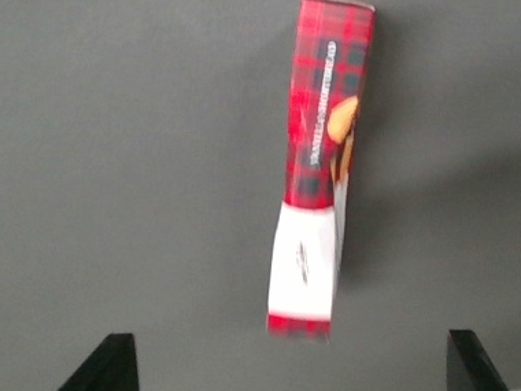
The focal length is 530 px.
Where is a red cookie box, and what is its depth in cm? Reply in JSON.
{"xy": [321, 165], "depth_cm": 30.5}
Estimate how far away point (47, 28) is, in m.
0.40
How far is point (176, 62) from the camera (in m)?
0.40
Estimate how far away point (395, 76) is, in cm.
39.2
